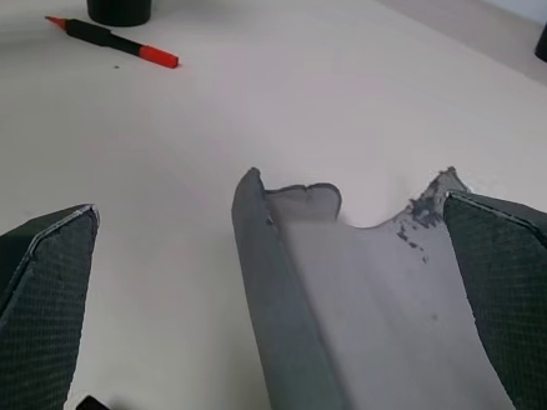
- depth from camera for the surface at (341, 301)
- 0.226 m
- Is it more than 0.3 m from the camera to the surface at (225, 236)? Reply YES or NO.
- NO
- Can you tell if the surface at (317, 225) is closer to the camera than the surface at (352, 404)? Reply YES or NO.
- NO
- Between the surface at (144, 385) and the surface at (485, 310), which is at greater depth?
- The surface at (144, 385)
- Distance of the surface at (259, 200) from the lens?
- 0.227 m
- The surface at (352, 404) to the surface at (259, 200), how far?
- 0.092 m
